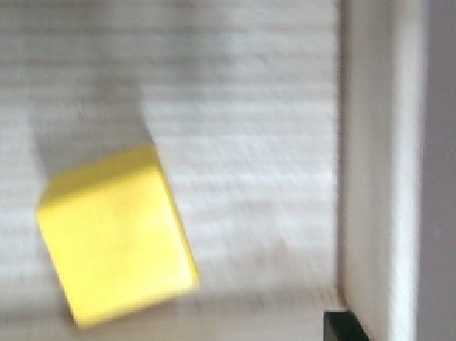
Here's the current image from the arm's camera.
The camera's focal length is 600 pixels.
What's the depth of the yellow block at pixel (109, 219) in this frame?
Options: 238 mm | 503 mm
238 mm
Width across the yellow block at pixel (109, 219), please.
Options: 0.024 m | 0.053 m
0.053 m
